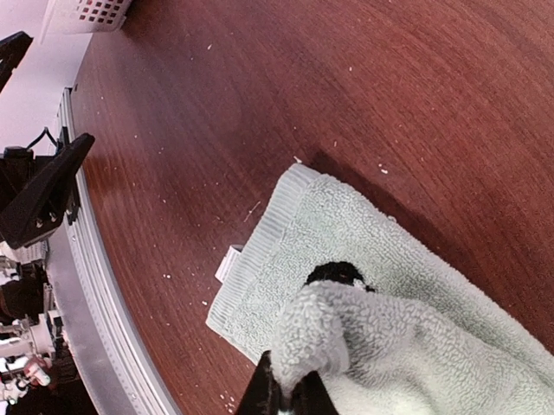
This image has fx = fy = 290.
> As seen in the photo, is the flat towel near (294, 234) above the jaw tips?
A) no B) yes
B)
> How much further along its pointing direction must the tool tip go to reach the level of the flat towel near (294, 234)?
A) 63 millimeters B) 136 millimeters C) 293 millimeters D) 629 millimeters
A)
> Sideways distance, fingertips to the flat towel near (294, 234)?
5 millimeters right
